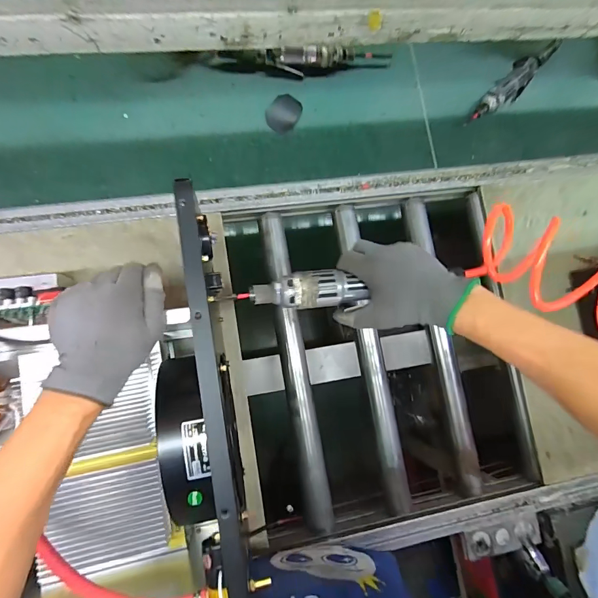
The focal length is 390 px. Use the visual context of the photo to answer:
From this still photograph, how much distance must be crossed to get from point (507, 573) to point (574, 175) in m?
1.00

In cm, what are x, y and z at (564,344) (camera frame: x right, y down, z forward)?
(24.3, 4.2, 35.3)

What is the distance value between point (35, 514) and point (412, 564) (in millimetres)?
1395

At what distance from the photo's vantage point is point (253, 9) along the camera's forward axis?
353 mm

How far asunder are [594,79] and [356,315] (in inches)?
37.09

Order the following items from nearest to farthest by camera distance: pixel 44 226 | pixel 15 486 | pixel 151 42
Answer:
pixel 15 486 → pixel 151 42 → pixel 44 226

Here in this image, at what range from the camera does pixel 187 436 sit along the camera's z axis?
0.42 meters

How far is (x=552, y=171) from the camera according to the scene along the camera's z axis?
0.82 metres

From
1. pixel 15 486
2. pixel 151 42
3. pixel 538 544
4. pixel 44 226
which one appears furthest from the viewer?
pixel 538 544

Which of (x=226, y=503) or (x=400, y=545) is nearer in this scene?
(x=226, y=503)

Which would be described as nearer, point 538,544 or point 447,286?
point 447,286

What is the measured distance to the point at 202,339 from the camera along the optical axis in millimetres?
403

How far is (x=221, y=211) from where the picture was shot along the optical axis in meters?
0.72

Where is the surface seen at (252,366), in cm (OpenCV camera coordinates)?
(-10.9, 16.1, 91.7)

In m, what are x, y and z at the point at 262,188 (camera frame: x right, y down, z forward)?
(-0.069, -0.208, 0.730)

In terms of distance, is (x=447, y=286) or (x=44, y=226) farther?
(x=44, y=226)

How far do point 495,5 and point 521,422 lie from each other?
0.73 metres

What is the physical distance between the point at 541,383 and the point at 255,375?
650mm

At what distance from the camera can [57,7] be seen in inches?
12.41

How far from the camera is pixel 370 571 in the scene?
51.7cm

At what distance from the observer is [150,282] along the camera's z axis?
14.86 inches

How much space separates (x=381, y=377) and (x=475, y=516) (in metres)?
0.31

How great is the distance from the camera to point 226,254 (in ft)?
2.33
